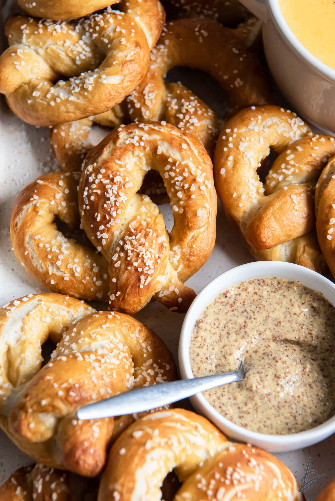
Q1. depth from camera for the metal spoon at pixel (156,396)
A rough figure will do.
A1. about 427 millimetres

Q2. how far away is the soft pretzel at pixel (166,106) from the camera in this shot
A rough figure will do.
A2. about 533 millimetres

